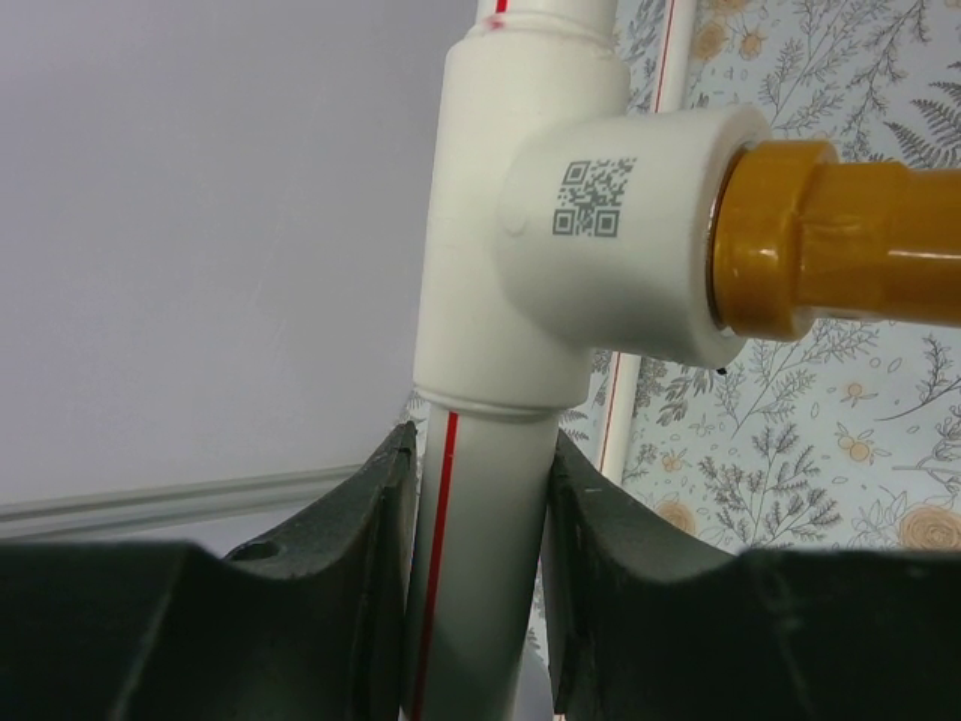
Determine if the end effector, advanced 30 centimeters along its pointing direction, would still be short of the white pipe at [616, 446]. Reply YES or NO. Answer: NO.
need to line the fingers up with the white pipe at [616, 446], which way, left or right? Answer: Right.
